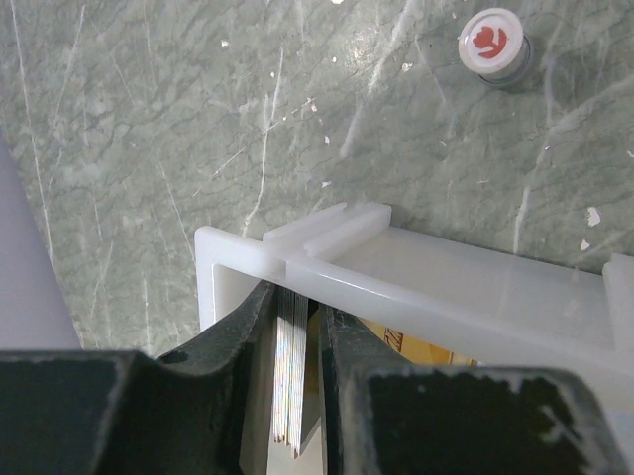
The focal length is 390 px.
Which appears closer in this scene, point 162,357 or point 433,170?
point 162,357

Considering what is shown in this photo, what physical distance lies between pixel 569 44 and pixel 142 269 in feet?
0.914

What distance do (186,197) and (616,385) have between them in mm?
237

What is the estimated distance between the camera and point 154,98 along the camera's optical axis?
23.2 cm

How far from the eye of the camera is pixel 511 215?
0.151 metres

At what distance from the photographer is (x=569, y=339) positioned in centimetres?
8.7

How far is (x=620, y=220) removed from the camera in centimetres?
13.4

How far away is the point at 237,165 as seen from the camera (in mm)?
214

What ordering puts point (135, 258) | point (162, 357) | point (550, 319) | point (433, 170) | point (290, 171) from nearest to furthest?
point (162, 357) < point (550, 319) < point (433, 170) < point (290, 171) < point (135, 258)

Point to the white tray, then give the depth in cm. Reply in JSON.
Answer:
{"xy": [446, 286], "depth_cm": 12.0}

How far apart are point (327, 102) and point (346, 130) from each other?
0.051 feet

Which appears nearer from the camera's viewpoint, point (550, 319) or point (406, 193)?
point (550, 319)

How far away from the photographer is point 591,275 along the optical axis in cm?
14.1

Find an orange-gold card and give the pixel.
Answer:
[417,349]

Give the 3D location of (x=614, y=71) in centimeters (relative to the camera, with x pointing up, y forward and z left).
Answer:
(5.5, 12.5, -9.7)

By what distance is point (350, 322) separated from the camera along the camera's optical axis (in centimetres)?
10.3

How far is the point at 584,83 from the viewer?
12.9 centimetres

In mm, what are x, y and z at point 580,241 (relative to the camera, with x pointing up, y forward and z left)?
(-1, 142, -98)

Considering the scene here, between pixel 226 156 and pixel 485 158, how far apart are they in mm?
134
